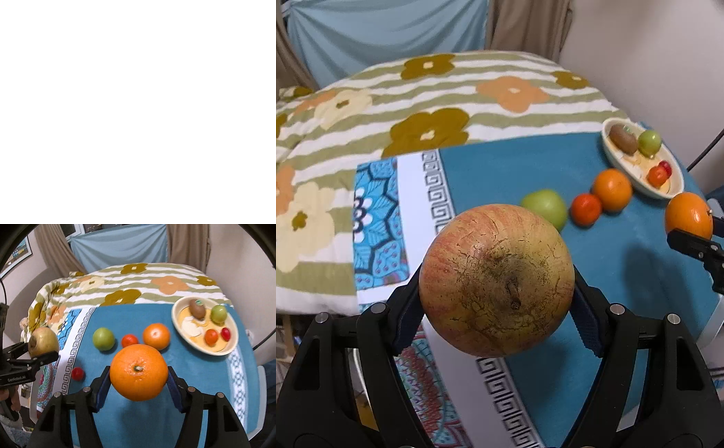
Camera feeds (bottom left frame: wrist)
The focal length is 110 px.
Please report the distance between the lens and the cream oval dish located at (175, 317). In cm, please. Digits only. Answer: 24
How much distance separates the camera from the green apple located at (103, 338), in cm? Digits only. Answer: 21
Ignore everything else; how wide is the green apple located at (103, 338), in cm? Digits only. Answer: 5
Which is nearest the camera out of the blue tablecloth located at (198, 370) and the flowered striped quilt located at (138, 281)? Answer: blue tablecloth
